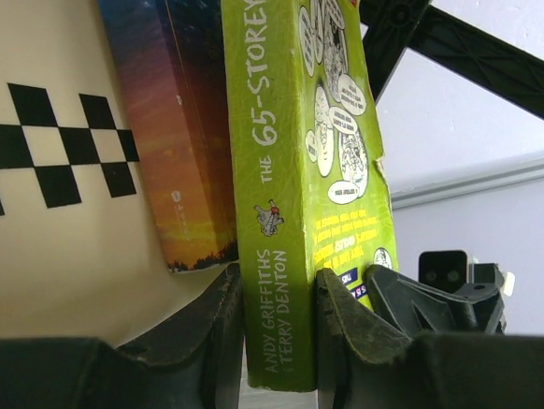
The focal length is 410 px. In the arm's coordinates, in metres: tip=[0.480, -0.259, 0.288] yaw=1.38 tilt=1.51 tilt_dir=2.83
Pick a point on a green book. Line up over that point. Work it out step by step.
Green book: pixel (334, 218)
Where the gripper would land: (196, 292)
Gap right in the image ≈ 0.013 m
Gap up in the image ≈ 0.027 m
Image right, in the arm's axes = (cos(yaw), sin(yaw)) = (cos(1.38), sin(1.38)) = (0.190, 0.982)
Image up, in the arm's axes = (-sin(yaw), cos(yaw)) = (-0.982, 0.190)
Move = gap right × image right + gap up × image up = 0.013 × (0.190, 0.982) + 0.027 × (-0.982, 0.190) = (-0.024, 0.018) m
New position = tip + move = (0.480, -0.259) + (-0.024, 0.018) = (0.456, -0.241) m
Distance to move = √((-0.024)² + 0.018²) = 0.030 m
Lined up to begin with (within 0.02 m)? 0.030 ≥ 0.02, so no
